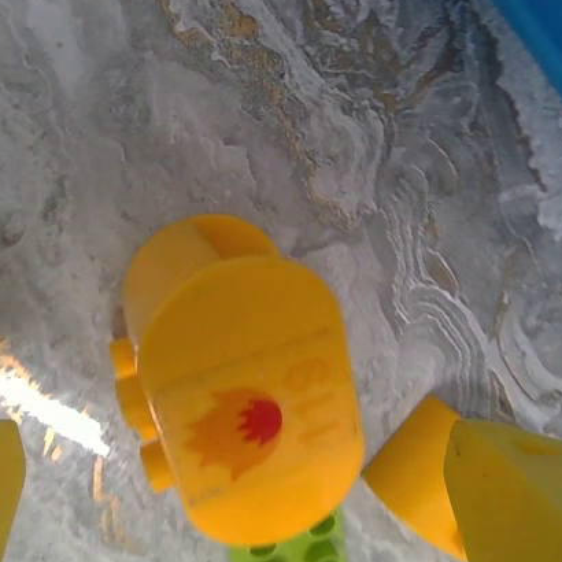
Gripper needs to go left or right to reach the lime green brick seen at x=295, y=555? right
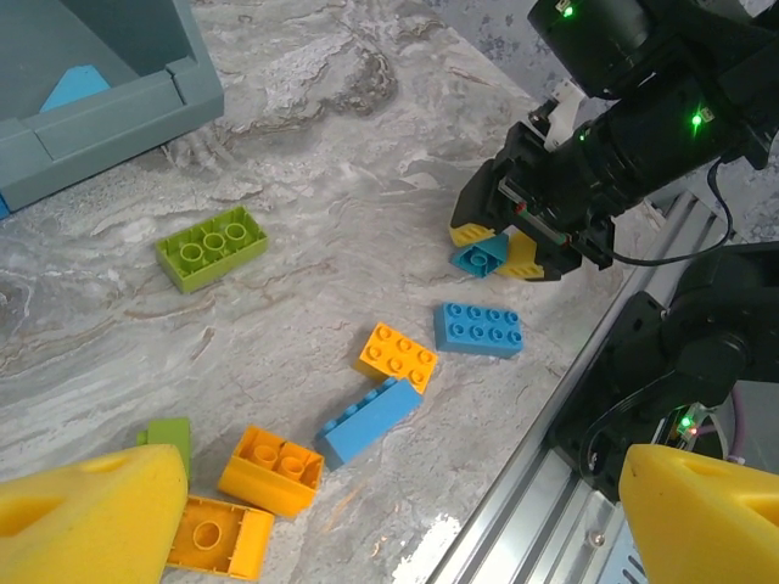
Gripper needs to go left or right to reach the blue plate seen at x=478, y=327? right
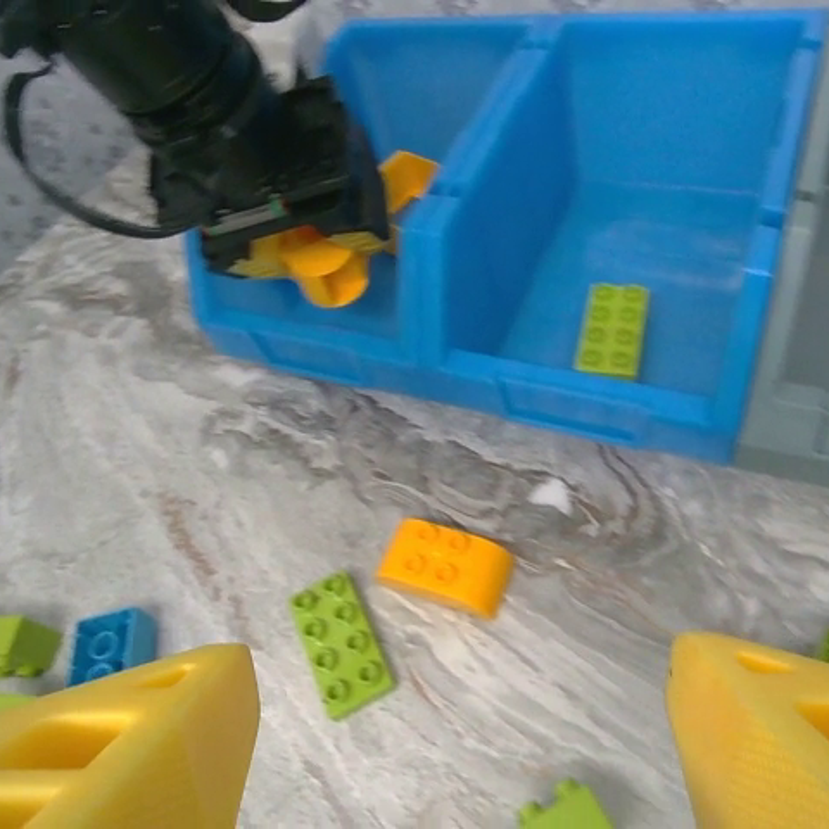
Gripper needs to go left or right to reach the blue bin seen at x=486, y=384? right
